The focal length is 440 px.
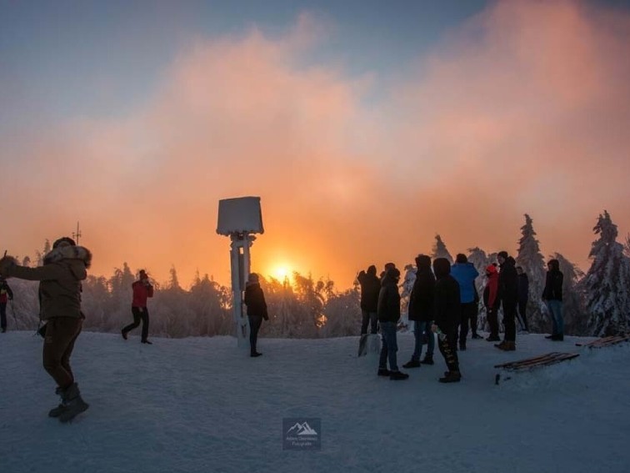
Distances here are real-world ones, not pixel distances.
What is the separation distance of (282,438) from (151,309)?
137 feet

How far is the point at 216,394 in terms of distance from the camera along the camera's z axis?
318 inches

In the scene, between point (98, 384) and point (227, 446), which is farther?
point (98, 384)

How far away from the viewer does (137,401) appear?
24.0 feet

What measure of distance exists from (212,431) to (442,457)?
313 cm

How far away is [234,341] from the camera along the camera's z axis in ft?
47.2

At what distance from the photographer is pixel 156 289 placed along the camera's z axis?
53.9 metres

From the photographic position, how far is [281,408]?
731cm

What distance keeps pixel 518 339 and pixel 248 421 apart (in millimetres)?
9577

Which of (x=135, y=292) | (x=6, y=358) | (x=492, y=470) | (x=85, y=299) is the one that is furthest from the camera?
(x=85, y=299)

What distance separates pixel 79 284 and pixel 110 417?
206 centimetres

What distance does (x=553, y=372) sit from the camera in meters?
8.19

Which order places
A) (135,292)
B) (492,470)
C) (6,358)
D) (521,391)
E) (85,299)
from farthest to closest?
(85,299)
(135,292)
(6,358)
(521,391)
(492,470)

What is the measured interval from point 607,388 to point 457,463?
4.09 metres

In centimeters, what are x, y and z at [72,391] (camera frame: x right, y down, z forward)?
(-350, 224, 617)

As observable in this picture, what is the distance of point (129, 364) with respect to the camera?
9970 mm

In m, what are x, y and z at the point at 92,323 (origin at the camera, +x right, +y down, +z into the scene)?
(-23.46, 9.17, 45.25)

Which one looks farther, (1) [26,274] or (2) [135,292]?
(2) [135,292]

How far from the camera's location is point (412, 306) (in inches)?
386

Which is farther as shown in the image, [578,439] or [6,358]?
[6,358]

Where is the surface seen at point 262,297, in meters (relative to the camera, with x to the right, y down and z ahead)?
(-1.49, 1.71, 12.18)

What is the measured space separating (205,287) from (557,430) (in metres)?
45.3

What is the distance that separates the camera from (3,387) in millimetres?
7914
